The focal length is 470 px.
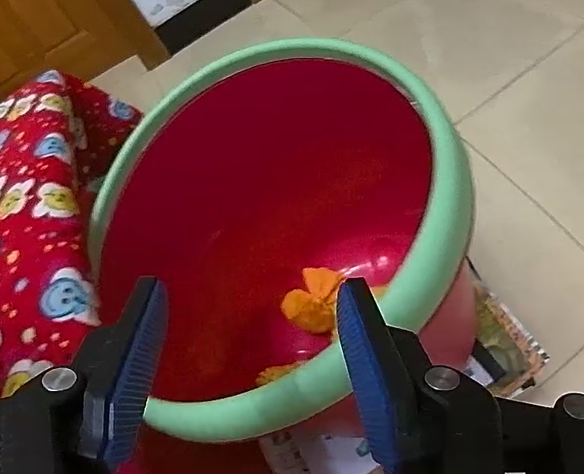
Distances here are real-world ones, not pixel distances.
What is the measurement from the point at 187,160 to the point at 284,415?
22.8cm

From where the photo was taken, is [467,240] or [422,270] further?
[467,240]

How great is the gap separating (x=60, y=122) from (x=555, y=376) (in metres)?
0.68

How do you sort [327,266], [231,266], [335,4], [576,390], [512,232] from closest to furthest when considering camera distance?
[231,266] → [327,266] → [576,390] → [512,232] → [335,4]

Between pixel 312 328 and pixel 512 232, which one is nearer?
pixel 312 328

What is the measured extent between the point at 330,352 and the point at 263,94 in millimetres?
212

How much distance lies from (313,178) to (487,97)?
27.17 inches

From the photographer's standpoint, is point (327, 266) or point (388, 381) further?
point (327, 266)

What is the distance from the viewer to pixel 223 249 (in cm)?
40.9

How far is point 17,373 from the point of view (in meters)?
0.20

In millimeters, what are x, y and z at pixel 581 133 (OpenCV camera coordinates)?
(558, -175, 760)

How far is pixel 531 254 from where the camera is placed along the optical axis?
0.69 m

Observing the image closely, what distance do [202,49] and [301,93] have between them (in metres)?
1.31

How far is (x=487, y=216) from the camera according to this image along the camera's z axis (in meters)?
0.76

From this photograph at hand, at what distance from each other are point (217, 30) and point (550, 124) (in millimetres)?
1163

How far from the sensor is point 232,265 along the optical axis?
0.42 meters

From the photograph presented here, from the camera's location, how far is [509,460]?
7.2cm

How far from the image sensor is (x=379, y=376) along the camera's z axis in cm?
8.5

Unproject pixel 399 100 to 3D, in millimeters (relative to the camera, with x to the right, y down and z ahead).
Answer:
(61, -74, 249)

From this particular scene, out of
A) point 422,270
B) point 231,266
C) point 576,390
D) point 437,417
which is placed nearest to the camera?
point 437,417

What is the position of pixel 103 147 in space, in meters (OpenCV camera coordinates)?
(-0.212, -0.096, 0.491)

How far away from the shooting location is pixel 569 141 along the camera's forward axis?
2.510 feet

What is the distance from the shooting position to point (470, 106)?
0.91m
